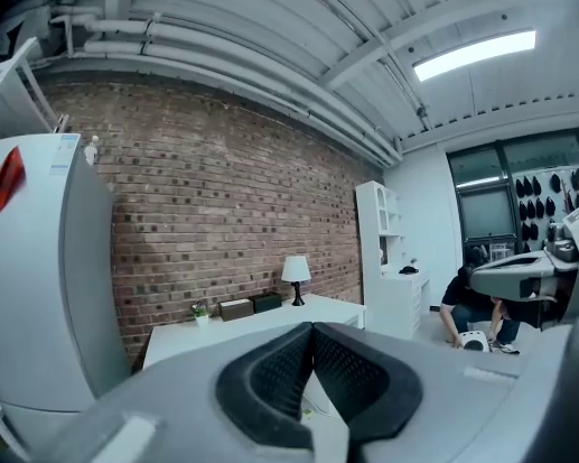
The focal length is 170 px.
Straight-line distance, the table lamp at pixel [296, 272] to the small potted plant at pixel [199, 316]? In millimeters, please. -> Approximately 674 mm
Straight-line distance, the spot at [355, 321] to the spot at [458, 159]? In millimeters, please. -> Approximately 3339 mm
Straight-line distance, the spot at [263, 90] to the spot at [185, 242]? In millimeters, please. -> Approximately 1422 mm
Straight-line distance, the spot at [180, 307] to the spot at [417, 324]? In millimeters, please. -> Approximately 2463 mm
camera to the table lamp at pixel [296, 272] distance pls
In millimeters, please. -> Approximately 1176 mm
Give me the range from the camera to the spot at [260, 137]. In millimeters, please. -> Approximately 1418 mm
